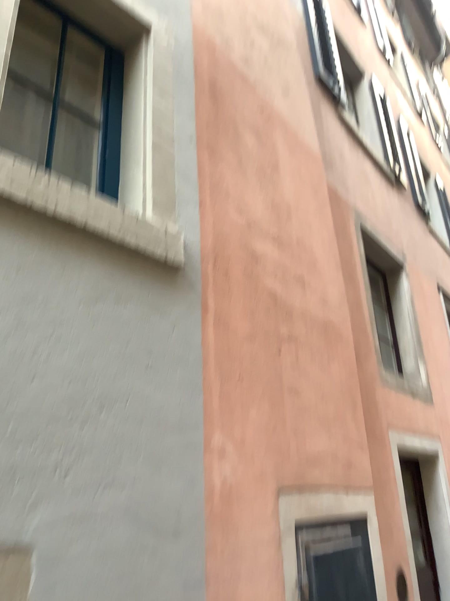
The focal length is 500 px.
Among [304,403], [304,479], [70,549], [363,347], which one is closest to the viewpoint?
[70,549]

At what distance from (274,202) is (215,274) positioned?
0.82 metres

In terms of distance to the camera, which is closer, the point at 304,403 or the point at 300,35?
the point at 304,403

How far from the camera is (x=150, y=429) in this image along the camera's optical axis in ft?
5.18

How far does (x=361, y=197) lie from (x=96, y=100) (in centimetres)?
299

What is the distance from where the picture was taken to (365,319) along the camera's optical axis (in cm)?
356

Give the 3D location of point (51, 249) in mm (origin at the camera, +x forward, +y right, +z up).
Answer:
(1493, -517, 148)

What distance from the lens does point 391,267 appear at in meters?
4.74

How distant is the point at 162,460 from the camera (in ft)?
5.19

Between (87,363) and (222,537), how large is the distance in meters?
0.75

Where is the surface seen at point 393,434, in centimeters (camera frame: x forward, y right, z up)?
(376, 125, -101)

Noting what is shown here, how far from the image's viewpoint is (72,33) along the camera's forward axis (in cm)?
211

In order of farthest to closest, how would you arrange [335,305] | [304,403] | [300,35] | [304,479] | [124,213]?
[300,35] → [335,305] → [304,403] → [304,479] → [124,213]

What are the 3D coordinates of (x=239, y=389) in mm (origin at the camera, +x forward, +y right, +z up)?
(1961, 51, -353)

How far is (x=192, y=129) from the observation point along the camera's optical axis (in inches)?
88.2

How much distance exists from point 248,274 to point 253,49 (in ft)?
5.68

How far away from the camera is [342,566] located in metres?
2.21

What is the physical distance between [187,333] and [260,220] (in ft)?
2.94

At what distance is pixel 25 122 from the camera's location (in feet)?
5.95

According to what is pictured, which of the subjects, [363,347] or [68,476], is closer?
[68,476]

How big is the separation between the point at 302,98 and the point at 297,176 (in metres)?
1.08

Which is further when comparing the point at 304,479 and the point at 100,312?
the point at 304,479

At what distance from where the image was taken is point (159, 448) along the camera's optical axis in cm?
159
